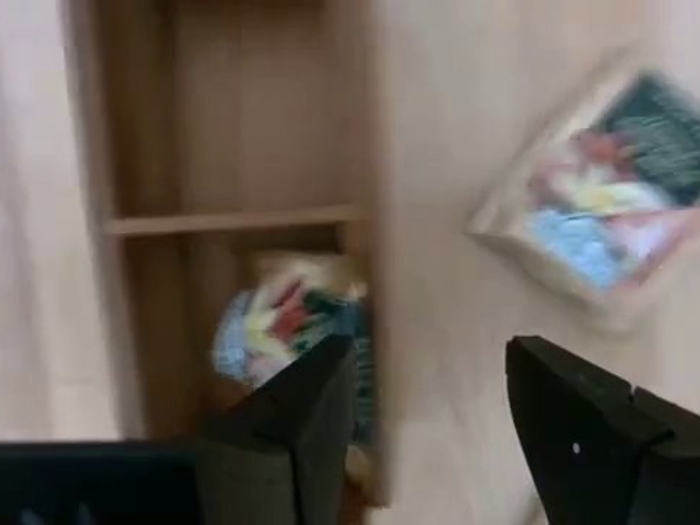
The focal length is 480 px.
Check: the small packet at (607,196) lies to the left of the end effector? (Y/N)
N
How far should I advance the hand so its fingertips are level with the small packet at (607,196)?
Still 2.3 in.
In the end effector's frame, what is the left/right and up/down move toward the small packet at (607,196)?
Go 2.5 in right and 0.9 in up.
